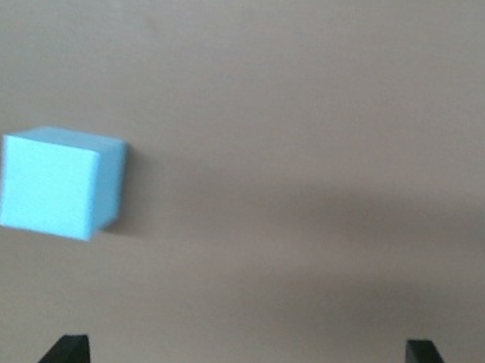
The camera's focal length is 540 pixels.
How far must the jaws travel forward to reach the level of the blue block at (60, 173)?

About 7 in, forward only.

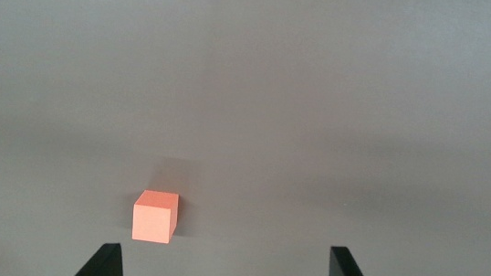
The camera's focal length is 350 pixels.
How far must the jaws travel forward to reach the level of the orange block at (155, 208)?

About 15 in, forward only.

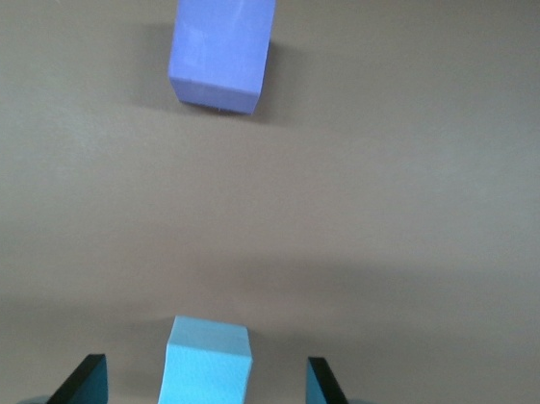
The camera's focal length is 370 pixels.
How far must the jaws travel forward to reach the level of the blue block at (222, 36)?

About 4 in, forward only.

